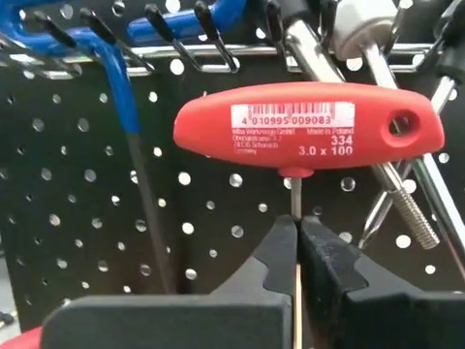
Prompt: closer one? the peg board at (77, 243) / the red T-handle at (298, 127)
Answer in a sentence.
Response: Checking the peg board at (77, 243) against the red T-handle at (298, 127), the one with less depth is the red T-handle.

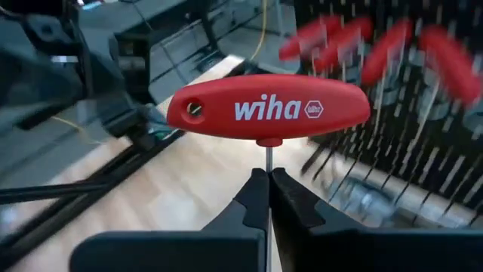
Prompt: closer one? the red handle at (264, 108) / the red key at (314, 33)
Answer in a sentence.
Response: Checking the red handle at (264, 108) against the red key at (314, 33), the one with less depth is the red handle.

